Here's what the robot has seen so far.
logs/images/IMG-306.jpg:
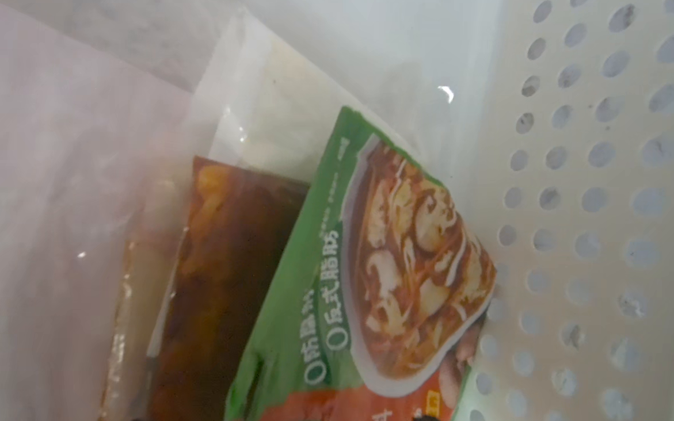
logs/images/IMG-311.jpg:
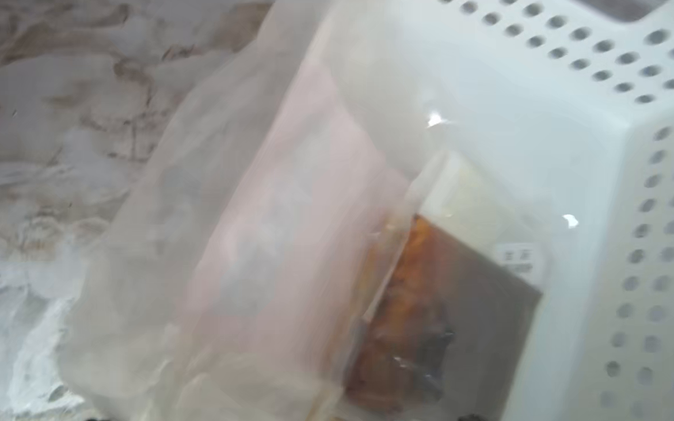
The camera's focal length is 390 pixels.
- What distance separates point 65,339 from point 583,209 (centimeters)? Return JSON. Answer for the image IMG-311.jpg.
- {"result_cm": 30.4}
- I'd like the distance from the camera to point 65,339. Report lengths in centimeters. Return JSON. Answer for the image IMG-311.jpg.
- {"result_cm": 17.5}
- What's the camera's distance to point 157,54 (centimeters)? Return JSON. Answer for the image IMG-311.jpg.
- {"result_cm": 21.4}
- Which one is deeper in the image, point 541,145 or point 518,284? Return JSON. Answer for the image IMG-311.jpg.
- {"result": "point 541,145"}
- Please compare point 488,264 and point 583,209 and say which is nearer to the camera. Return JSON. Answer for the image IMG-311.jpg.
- {"result": "point 488,264"}
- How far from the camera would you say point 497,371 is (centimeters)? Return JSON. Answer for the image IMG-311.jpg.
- {"result_cm": 19.2}
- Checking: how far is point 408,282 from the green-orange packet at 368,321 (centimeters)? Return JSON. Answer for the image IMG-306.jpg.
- {"result_cm": 2.4}
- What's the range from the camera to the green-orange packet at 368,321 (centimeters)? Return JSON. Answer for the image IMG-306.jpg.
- {"result_cm": 11.2}
